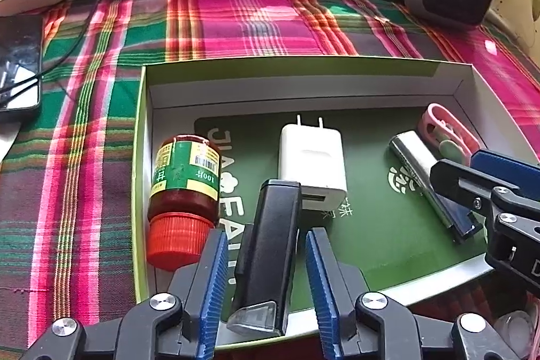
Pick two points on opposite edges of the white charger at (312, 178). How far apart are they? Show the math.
Real span: about 4.4 cm
Endpoints: (312, 125), (312, 209)
Span in the image = 209 - 125 = 84 px
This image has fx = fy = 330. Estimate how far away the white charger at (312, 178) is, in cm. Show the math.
Distance = focal length * real span / span in the image = 330 * 4.4 / 84 = 17.3 cm
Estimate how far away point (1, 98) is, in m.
0.166
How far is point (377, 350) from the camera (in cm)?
6.4
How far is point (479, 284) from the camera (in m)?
0.145
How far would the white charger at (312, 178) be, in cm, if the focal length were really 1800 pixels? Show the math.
Distance = focal length * real span / span in the image = 1800 * 4.4 / 84 = 94.3 cm
